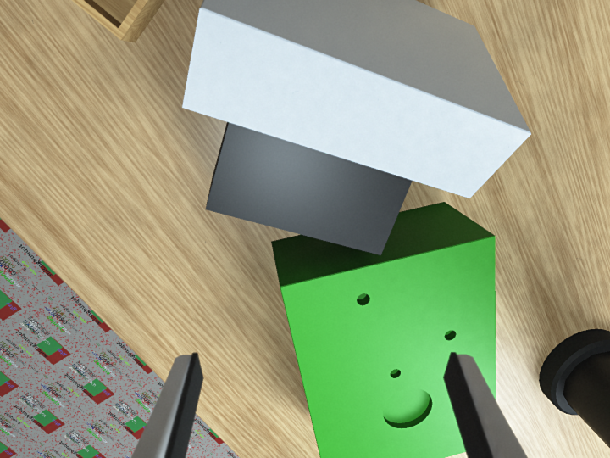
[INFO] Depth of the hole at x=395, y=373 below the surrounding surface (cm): 0.4
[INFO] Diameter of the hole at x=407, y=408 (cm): 3.8
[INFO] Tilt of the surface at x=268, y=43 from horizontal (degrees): 29
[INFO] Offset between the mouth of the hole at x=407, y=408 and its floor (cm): 0.5
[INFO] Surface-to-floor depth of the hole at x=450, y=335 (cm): 0.6
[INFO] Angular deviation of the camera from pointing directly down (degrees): 23
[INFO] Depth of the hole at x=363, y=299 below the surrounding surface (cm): 0.8
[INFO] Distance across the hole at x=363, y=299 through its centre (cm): 0.9
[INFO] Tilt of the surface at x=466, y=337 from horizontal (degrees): 0
